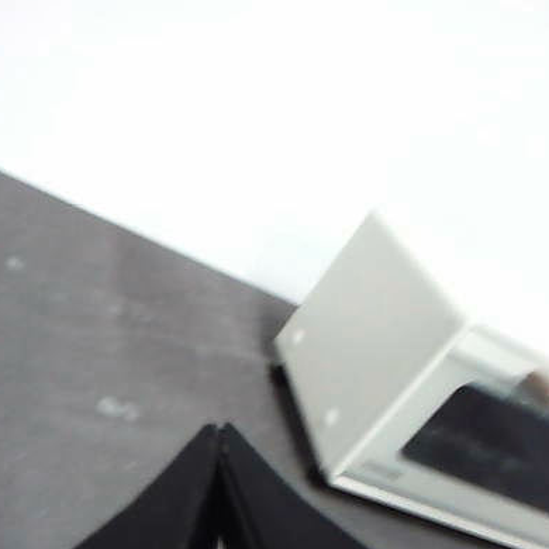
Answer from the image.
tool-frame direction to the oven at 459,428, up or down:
down
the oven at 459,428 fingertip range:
44.0 centimeters
